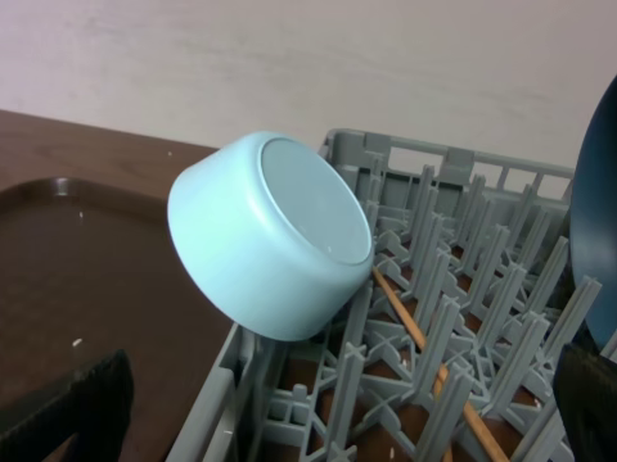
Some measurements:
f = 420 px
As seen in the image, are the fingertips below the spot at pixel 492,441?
no

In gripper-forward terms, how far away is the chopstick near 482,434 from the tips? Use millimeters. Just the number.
96

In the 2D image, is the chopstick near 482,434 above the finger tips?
no

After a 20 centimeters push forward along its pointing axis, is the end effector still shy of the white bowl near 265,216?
no

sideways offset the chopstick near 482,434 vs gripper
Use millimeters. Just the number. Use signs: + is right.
79

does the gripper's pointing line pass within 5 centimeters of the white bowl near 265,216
yes

